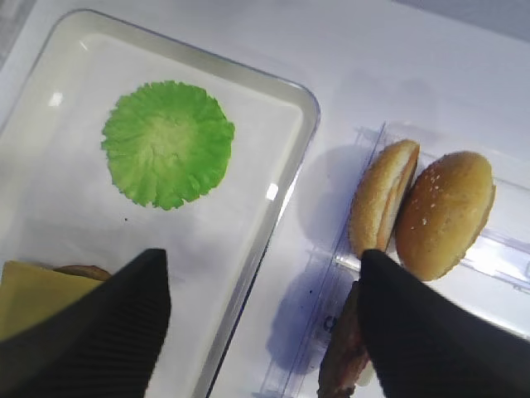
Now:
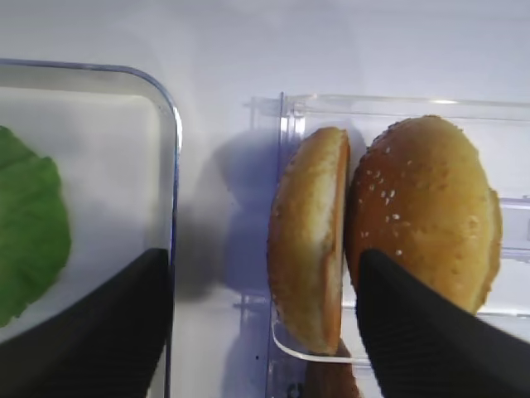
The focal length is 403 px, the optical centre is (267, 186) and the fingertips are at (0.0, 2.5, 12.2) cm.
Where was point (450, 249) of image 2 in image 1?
[462, 204]
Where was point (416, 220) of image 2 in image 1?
[447, 188]
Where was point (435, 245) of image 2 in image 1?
[454, 201]
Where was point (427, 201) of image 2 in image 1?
[456, 180]
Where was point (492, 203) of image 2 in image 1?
[491, 190]
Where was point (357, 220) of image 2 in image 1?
[411, 196]
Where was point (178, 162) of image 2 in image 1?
[309, 143]
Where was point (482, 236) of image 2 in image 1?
[481, 201]
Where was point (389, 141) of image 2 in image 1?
[443, 157]
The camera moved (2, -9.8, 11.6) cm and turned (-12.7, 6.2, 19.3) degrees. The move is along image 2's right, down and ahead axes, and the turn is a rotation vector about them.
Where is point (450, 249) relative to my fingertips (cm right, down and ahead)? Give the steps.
In image 1: (462, 204)
Lens distortion: small
With the camera's turn undone = (462, 204) rotated by (12.7, -6.2, -19.3) degrees = (397, 59)
Parallax in y = 59 − 249 = -190 px
Pixels from centre = 59 − 186 = -127 px
Depth = (focal length × move down − pixels from centre × move ahead) / parallax = (403 × (-9.8) − (-127) × 11.6) / (-190) = (-3949.4 − (-1473.2)) / (-190) = -2476.2 / (-190) = 13.0 cm
Right of the camera = (x − centre x) × depth / focal length = (450 − 267) × 13.0 / 403 = 5.9 cm
Down from the camera = (y − centre y) × depth / focal length = (249 − 186) × 13.0 / 403 = 2.0 cm
From the fingertips = (right, down, depth) − fingertips = (5.9, 2.0, 13.0) − (0.0, 2.5, 12.2) = (5.9, -0.5, 0.8) cm
If I closed now, would that point be between the fingertips? no
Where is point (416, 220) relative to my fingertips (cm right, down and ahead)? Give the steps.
In image 1: (447, 188)
Lens distortion: small
With the camera's turn undone = (447, 188) rotated by (12.7, -6.2, -19.3) degrees = (379, 48)
Parallax in y = 48 − 220 = -172 px
Pixels from centre = 48 − 186 = -138 px
Depth = (focal length × move down − pixels from centre × move ahead) / parallax = (403 × (-9.8) − (-138) × 11.6) / (-172) = (-3949.4 − (-1600.8)) / (-172) = -2348.6 / (-172) = 13.7 cm
Right of the camera = (x − centre x) × depth / focal length = (416 − 267) × 13.7 / 403 = 5.1 cm
Down from the camera = (y − centre y) × depth / focal length = (220 − 186) × 13.7 / 403 = 1.2 cm
From the fingertips = (right, down, depth) − fingertips = (5.1, 1.2, 13.7) − (0.0, 2.5, 12.2) = (5.1, -1.3, 1.5) cm
If I closed now, would that point be between the fingertips? no
